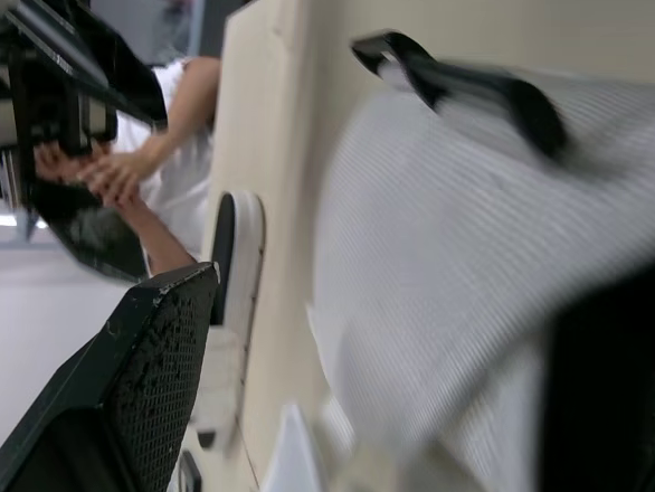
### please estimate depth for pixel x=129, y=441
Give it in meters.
approx. 0.060 metres

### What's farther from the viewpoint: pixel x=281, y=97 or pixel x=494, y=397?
pixel x=281, y=97

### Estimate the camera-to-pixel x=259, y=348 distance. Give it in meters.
approx. 0.312 metres

